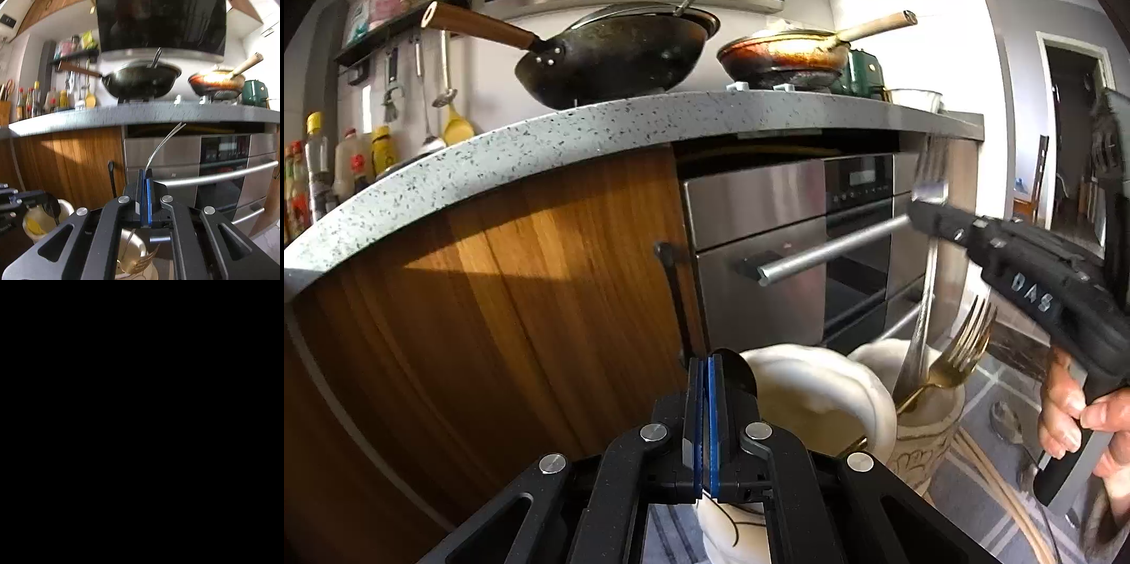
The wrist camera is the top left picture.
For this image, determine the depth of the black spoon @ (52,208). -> around 5.5in
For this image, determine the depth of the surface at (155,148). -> around 12.9in
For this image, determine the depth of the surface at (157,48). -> around 28.6in
